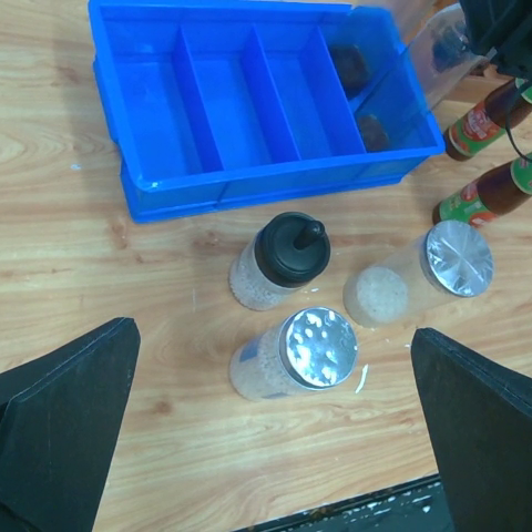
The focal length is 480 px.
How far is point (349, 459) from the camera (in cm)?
47.7
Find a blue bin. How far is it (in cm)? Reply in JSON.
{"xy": [235, 133], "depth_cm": 54.0}
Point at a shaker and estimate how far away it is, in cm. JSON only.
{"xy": [299, 359], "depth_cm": 32.8}
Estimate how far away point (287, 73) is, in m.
0.586
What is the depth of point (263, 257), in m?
0.396
